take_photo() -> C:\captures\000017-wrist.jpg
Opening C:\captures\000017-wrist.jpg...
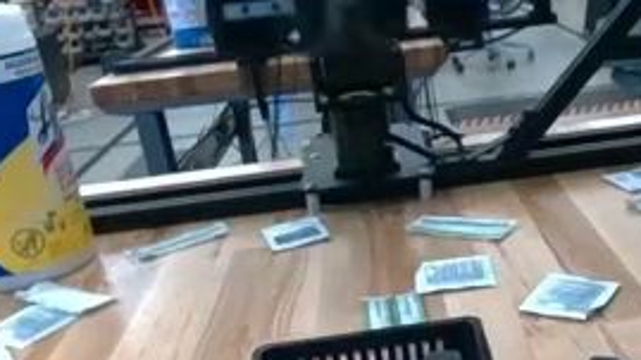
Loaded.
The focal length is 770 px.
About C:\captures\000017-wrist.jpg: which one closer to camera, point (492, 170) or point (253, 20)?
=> point (253, 20)
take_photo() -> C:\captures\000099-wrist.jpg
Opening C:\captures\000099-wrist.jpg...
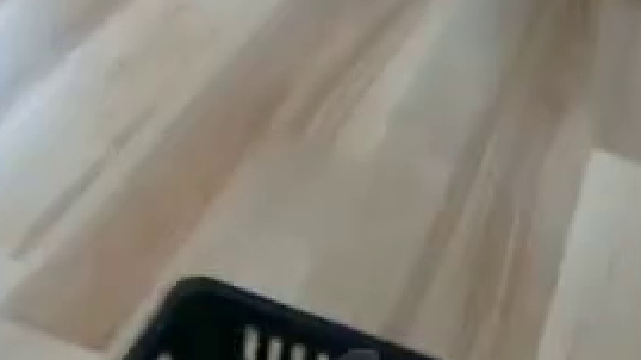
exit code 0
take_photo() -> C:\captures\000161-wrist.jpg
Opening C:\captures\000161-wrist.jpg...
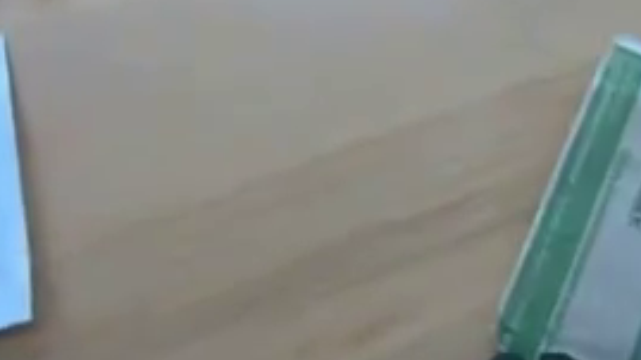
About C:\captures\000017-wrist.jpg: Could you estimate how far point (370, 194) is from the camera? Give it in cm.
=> around 74.3 centimeters
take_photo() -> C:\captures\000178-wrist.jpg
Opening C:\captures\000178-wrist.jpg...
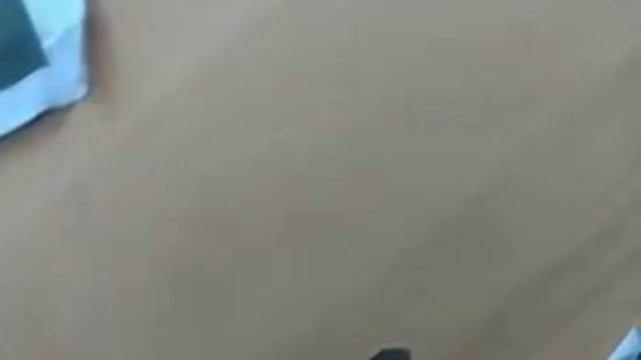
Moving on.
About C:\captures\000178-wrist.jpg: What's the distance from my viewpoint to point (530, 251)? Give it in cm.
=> around 11.3 centimeters
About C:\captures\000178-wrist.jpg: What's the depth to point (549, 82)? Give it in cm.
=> around 11.8 centimeters
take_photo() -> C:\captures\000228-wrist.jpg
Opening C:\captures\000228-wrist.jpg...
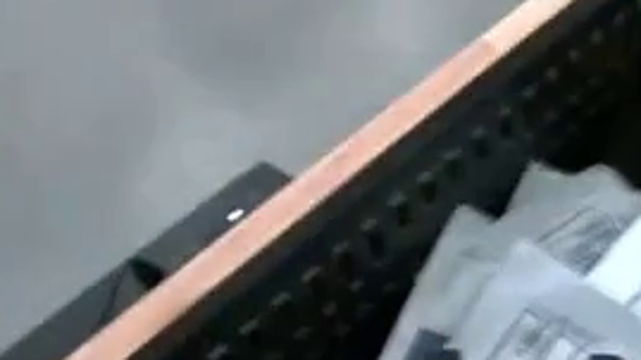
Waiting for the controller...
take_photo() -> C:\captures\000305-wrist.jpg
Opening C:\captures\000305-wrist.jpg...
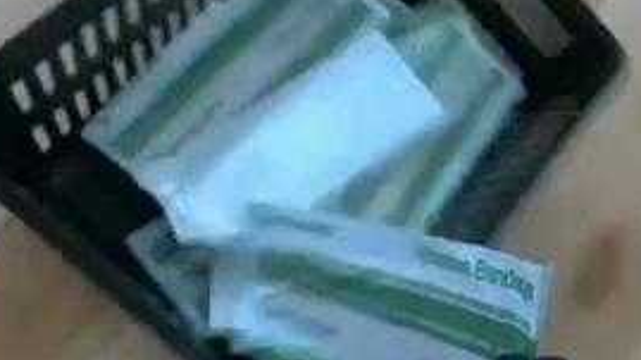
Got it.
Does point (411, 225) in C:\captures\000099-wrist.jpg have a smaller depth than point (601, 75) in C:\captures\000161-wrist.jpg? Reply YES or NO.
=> NO
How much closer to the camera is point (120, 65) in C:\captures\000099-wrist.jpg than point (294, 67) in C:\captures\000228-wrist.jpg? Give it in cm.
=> 69.7 centimeters
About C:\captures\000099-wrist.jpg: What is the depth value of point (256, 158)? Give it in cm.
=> around 31.9 centimeters
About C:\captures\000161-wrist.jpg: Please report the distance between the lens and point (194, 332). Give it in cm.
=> around 10.0 centimeters
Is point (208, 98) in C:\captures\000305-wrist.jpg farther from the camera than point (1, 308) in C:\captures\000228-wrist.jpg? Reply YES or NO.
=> NO
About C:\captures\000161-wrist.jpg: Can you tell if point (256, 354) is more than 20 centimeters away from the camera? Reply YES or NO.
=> NO
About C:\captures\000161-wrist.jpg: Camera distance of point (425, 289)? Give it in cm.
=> around 10.2 centimeters
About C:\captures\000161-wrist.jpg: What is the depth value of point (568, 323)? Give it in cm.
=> around 9.7 centimeters
